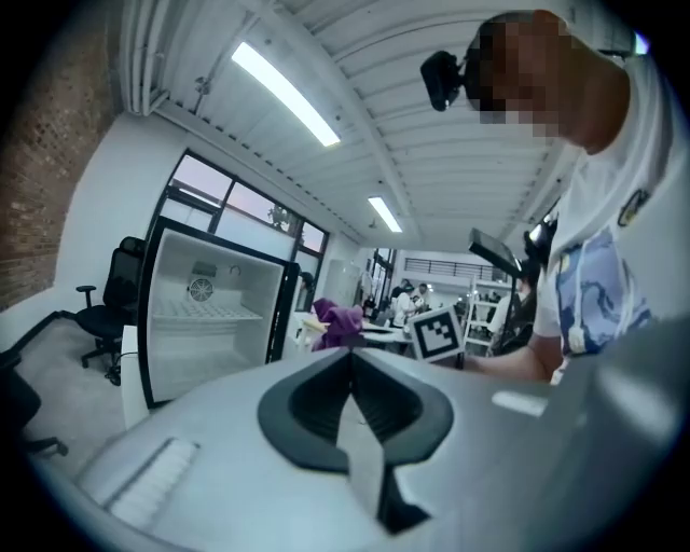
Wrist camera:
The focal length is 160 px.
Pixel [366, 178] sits 2.173 m from the camera.
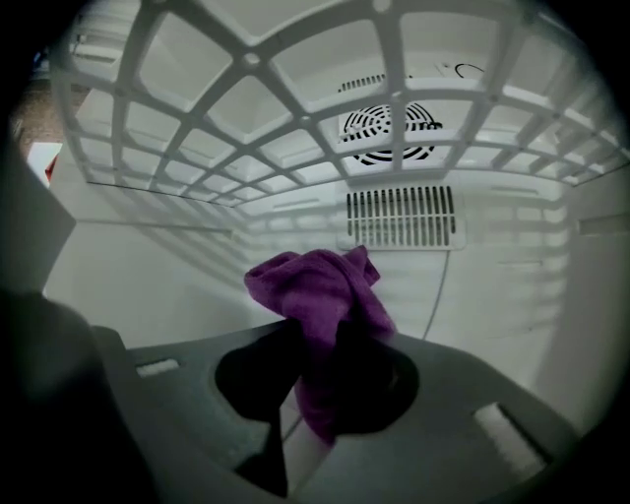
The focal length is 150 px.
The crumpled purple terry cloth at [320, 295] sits 0.088 m from the camera.
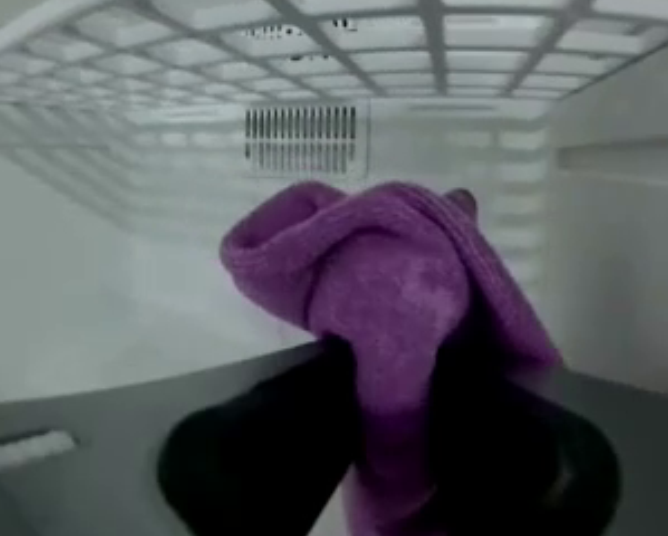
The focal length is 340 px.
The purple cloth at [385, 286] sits 0.092 m from the camera.
